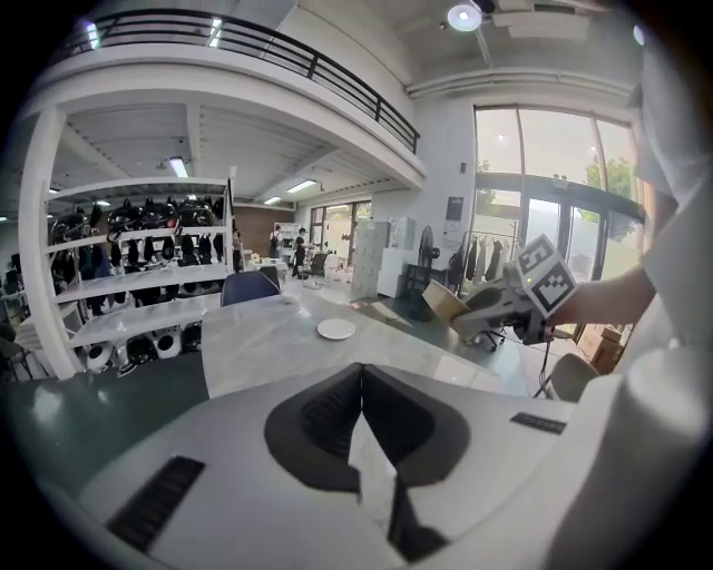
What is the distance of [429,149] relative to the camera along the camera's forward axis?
2.92 meters

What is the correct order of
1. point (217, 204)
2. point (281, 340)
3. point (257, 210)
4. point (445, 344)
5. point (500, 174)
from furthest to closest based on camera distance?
1. point (257, 210)
2. point (500, 174)
3. point (445, 344)
4. point (217, 204)
5. point (281, 340)

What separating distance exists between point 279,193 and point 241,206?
1.38 m

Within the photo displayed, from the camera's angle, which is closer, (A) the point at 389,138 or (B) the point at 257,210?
(A) the point at 389,138

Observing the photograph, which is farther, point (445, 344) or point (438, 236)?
point (438, 236)

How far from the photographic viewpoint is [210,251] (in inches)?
61.43

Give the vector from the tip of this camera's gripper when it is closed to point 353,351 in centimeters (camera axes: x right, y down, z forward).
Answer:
(-2.5, 18.0, 44.6)

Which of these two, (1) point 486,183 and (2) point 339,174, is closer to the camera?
(1) point 486,183

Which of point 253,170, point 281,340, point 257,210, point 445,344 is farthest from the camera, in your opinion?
point 257,210

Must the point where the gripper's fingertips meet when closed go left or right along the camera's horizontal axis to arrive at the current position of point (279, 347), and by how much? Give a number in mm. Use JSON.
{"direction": "left", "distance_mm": 280}

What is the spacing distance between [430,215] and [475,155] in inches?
62.41

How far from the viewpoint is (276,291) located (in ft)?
4.04

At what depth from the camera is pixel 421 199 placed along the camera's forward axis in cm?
325.3

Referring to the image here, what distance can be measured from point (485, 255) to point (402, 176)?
6.715ft

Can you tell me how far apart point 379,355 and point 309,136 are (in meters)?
3.00

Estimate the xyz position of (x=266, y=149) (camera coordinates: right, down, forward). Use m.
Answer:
(-1.597, -2.339, 2.241)

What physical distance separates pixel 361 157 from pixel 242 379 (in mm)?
2814

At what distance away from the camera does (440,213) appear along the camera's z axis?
3052 mm

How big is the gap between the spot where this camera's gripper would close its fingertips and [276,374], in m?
0.43

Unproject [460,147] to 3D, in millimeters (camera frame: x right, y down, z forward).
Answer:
(2064, -2771, 2528)

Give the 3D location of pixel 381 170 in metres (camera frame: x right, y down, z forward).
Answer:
(0.492, -2.441, 3.205)

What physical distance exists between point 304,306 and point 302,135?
8.750 feet

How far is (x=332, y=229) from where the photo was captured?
5.33 meters

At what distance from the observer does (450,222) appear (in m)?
2.96

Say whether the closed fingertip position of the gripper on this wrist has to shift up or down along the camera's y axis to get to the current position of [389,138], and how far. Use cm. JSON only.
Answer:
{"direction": "up", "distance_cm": 231.3}

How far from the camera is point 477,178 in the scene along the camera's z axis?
264.1 cm

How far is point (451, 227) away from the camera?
2962 mm
